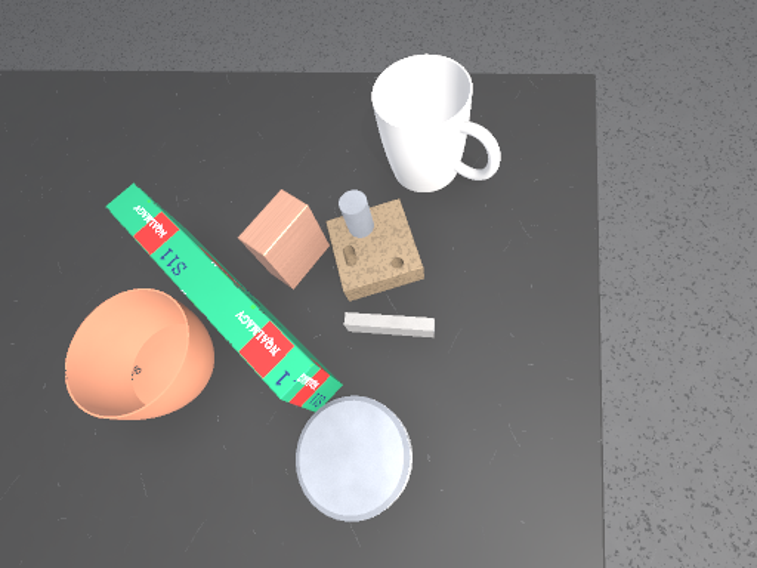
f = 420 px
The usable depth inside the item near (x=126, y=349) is 61 mm.
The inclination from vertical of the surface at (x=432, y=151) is 3°.
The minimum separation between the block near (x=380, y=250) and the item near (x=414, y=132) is 23 mm.
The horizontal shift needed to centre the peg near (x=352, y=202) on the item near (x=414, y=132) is 103 mm.
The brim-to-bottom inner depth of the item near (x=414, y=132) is 88 mm.
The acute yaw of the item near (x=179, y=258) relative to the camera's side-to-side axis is 44°.
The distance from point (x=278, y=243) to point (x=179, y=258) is 76 mm.
